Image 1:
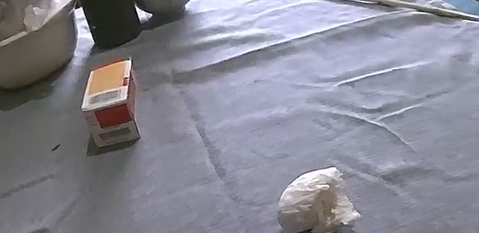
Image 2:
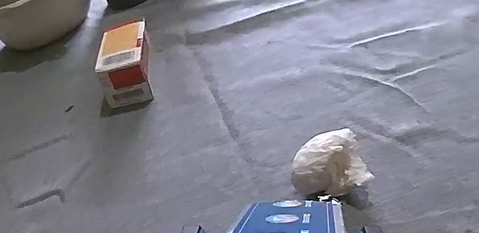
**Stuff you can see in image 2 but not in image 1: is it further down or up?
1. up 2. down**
2.

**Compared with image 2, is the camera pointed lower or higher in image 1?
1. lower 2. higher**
2.

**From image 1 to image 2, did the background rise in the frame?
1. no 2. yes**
2.

